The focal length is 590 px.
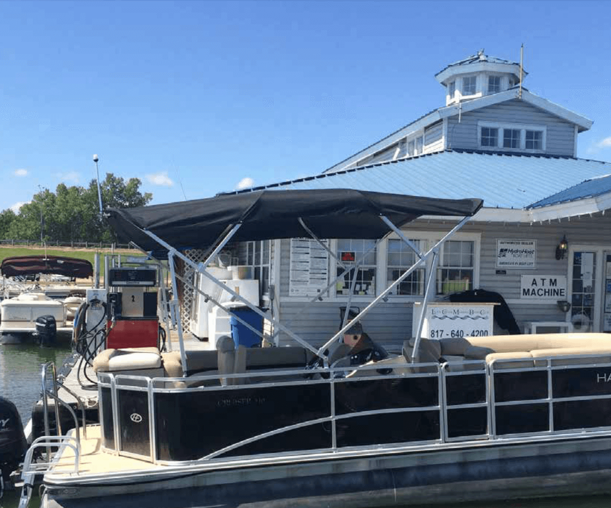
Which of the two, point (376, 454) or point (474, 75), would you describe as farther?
point (474, 75)

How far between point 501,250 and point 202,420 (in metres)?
7.66

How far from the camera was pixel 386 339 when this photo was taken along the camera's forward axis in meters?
10.3

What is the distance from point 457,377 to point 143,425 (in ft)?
8.37

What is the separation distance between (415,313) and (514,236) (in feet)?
7.90

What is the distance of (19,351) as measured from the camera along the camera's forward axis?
43.5ft

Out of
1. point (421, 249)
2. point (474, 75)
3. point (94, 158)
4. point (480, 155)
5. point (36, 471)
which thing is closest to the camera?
point (36, 471)

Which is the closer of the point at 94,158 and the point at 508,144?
the point at 94,158

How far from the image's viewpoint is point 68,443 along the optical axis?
430 centimetres

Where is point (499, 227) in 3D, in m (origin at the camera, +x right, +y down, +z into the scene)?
(3.49, -0.48, 10.62)

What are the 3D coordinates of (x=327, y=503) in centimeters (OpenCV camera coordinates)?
(17, 194, 460)

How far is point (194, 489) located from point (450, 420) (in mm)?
2135

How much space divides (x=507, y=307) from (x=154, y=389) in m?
7.65

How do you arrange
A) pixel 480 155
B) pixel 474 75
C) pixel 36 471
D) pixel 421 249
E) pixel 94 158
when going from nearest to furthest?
pixel 36 471
pixel 94 158
pixel 421 249
pixel 480 155
pixel 474 75

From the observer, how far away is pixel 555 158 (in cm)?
1428

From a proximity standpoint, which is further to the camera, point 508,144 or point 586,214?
point 508,144

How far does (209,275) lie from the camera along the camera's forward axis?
14.3ft

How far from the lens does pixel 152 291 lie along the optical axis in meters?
8.21

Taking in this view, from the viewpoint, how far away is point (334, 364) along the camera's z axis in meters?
5.11

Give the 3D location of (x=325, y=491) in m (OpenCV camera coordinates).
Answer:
(0.16, 1.86, 4.62)

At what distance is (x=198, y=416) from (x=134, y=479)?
2.07 feet

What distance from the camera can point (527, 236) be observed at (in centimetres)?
1076

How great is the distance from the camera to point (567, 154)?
583 inches
